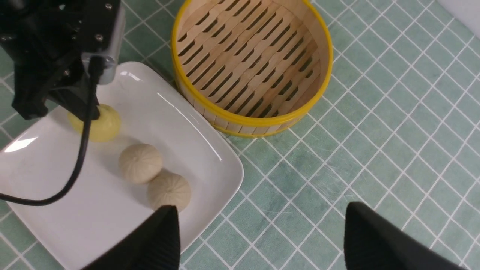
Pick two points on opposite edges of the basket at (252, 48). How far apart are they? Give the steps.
Real span ≈ 21.3 cm
Opposite edges: (174, 68), (331, 68)
Span in the image = 331 − 174 = 157 px
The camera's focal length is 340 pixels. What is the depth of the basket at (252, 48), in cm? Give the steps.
Depth = focal length × real span / span in the image = 340 × 21.3 / 157 = 46.1 cm
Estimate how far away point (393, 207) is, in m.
0.50
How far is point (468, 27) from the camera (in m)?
0.62
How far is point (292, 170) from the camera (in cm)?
49.1
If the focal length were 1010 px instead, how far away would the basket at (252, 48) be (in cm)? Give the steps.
Depth = focal length × real span / span in the image = 1010 × 21.3 / 157 = 137.0 cm
